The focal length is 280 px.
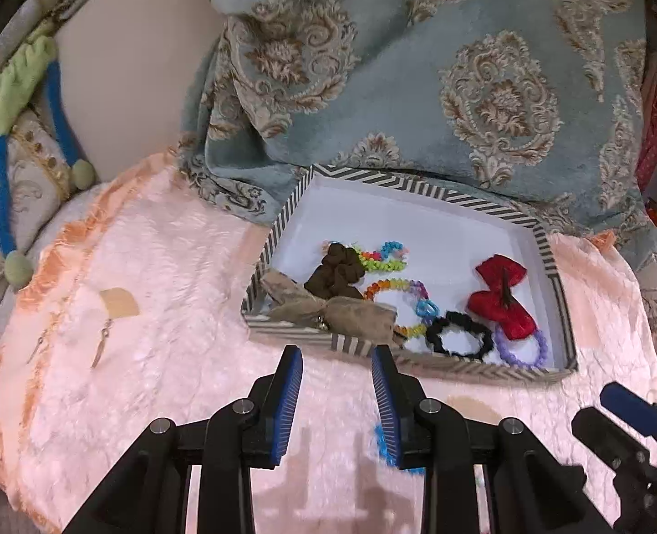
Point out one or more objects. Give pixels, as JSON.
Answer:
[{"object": "blue-green cord", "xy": [1, 194]}]

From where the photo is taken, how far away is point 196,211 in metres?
0.356

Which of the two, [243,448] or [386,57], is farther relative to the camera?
[386,57]

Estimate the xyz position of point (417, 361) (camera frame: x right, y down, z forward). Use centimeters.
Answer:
(7.3, 7.7, 21.3)

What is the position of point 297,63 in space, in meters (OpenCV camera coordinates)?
(-0.044, -0.276, 0.306)

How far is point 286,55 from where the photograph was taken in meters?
0.294

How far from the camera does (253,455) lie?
6.0 cm

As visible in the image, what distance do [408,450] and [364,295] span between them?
0.211 metres

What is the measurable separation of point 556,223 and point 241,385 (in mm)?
477

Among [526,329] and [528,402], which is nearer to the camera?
[528,402]

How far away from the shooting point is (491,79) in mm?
280

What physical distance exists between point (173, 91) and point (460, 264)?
535 mm

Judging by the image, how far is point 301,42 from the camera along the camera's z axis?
0.288 metres

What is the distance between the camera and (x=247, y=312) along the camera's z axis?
22.0cm

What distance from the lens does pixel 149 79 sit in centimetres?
34.8

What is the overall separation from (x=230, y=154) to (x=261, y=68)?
136 millimetres

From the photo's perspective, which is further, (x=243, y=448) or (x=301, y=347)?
(x=301, y=347)

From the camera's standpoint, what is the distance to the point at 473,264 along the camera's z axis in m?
0.302
